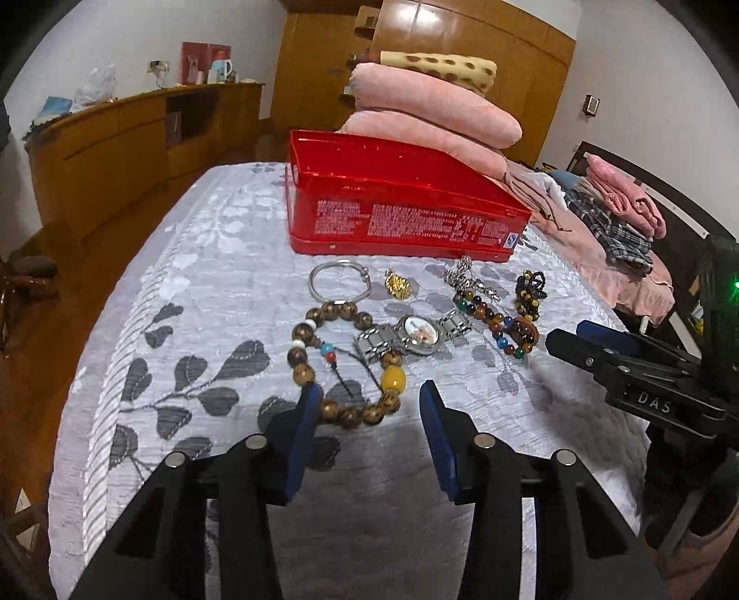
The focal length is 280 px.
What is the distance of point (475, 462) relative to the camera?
65mm

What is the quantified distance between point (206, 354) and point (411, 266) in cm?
17.8

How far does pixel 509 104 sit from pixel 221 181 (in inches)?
139.34

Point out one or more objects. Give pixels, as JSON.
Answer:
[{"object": "wooden bead bracelet", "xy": [347, 360]}]

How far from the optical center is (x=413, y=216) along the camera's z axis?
0.737ft

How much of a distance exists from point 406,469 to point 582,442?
0.443ft

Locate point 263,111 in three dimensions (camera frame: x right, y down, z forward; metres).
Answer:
(-1.391, -2.679, 2.845)

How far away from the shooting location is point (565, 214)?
85.0 centimetres

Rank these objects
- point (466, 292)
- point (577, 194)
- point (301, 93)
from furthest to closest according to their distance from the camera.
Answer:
point (301, 93), point (577, 194), point (466, 292)

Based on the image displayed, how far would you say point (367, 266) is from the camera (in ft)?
0.758

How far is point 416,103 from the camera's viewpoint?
757 millimetres

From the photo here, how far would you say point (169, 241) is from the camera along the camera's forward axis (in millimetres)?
201

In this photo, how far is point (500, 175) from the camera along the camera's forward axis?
0.911 meters

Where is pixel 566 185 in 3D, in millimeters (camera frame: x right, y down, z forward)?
(1450, -950, 1552)

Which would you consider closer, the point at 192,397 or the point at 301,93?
the point at 192,397

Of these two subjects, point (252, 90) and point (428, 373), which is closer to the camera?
point (428, 373)

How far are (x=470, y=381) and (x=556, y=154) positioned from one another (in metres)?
3.486

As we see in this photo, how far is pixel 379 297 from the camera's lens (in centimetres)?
20.6
